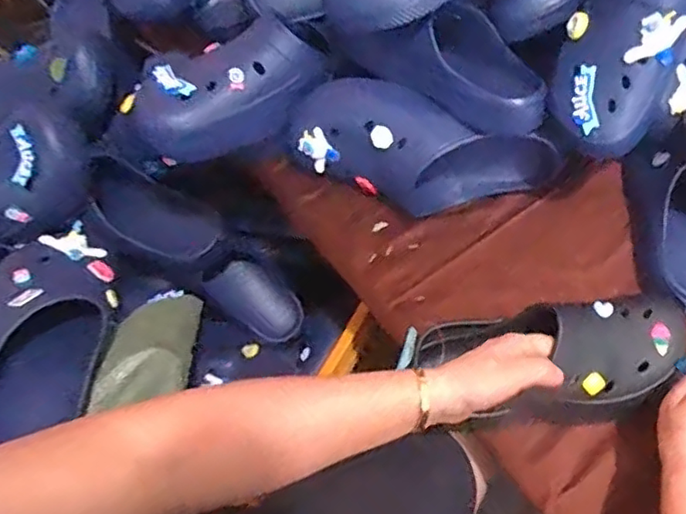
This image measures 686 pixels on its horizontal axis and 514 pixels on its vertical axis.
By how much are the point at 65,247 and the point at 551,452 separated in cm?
59.5

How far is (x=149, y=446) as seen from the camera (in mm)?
407

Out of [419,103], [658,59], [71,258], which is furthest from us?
[71,258]

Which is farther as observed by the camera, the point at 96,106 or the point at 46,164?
the point at 96,106

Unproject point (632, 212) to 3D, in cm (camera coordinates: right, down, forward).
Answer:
(32.2, -5.0, 63.0)

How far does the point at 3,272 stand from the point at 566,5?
26.61 inches

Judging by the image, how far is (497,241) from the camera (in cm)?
67.1

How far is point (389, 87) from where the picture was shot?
2.037 ft

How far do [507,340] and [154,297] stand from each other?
51.4 centimetres

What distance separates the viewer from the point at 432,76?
0.60 metres

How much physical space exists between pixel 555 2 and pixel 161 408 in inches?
19.77

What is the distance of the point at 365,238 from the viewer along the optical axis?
69.8cm

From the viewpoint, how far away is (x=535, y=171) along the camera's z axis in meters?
0.66

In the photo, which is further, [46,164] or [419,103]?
[46,164]

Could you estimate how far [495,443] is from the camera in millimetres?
564

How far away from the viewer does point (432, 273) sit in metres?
0.67

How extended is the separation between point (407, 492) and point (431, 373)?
338 millimetres

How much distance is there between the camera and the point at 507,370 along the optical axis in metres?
0.47

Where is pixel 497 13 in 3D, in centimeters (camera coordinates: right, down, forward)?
(16.3, -25.6, 62.3)

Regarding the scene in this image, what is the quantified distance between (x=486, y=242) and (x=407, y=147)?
140mm

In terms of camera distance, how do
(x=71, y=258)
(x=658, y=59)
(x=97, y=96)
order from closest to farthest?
(x=658, y=59) < (x=71, y=258) < (x=97, y=96)

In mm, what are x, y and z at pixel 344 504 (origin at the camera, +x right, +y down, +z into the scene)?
(7, 296, 748)

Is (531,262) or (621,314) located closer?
(621,314)
